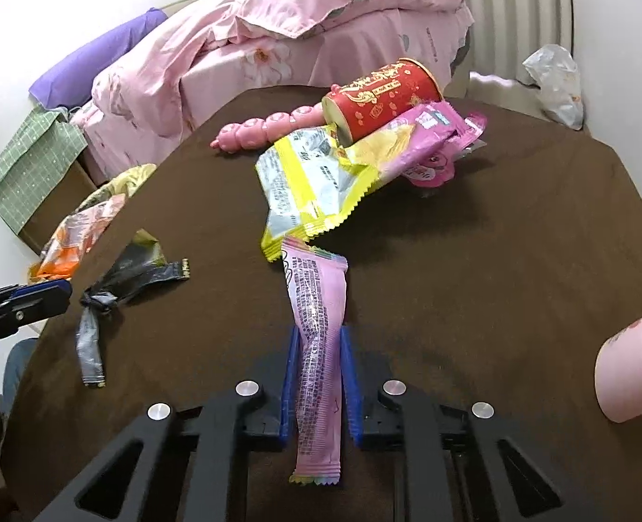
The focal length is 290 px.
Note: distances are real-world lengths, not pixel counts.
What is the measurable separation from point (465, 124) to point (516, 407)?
0.522 feet

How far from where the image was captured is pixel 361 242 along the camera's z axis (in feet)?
0.562

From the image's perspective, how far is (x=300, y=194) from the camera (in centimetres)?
16.6

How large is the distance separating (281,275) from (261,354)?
4.8 cm

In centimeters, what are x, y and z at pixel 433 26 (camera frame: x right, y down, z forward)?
(26.9, -55.5, 47.9)

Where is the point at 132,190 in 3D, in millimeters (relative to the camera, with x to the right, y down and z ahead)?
(-244, -91, 311)

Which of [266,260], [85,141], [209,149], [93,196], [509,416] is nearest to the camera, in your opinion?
[509,416]

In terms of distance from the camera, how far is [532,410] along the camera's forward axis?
0.321ft

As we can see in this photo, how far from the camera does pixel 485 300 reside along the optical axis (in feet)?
0.448

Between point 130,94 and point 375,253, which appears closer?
point 375,253

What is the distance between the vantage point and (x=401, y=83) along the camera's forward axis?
18.4 centimetres

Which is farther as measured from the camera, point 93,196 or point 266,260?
point 93,196

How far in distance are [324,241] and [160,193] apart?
18.1cm

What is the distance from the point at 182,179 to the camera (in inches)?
9.93

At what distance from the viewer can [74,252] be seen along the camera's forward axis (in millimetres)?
298

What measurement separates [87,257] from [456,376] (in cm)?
31.5

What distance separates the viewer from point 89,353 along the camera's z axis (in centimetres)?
13.9
